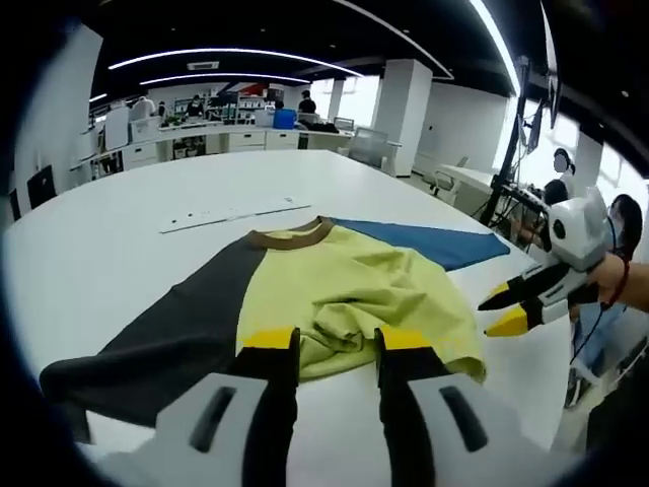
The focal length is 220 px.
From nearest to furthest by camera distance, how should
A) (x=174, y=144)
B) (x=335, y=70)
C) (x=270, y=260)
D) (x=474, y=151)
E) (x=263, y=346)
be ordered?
(x=263, y=346) < (x=270, y=260) < (x=174, y=144) < (x=474, y=151) < (x=335, y=70)

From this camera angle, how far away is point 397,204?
0.516 meters

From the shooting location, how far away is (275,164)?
0.661 metres

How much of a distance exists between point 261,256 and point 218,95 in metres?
6.290

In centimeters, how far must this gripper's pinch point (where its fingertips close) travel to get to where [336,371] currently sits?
6.3

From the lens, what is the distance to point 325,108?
229.62 inches

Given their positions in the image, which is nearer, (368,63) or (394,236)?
(394,236)

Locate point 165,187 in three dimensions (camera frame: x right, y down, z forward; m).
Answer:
(-0.426, -0.127, 0.406)

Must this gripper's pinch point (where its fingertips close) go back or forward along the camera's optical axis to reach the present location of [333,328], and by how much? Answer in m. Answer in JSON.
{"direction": "forward", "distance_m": 0.037}

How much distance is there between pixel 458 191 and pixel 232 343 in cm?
249.3

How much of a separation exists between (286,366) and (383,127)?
4.807 metres

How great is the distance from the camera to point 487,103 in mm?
3126

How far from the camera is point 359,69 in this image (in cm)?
463.2

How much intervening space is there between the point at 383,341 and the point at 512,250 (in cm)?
56.3

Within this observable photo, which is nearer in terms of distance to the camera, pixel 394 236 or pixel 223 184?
pixel 394 236

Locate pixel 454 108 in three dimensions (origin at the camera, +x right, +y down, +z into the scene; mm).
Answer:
(2835, -3048, 3769)

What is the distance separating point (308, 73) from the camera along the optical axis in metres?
5.445

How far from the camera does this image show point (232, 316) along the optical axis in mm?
176

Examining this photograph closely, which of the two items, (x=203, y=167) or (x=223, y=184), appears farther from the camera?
(x=203, y=167)

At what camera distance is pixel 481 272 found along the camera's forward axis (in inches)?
12.39

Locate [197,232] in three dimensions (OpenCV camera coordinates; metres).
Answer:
(-0.211, -0.007, 0.281)

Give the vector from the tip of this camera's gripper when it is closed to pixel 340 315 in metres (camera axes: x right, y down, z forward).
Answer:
(0.008, 0.017, 0.055)

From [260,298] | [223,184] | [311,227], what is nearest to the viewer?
[260,298]

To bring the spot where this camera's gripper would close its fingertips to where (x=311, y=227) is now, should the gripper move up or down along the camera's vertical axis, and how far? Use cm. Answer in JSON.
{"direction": "up", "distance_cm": 6.6}

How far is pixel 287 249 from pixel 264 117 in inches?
107.36

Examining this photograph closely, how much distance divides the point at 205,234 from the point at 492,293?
1.331ft

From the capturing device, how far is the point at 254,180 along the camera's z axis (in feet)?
1.672
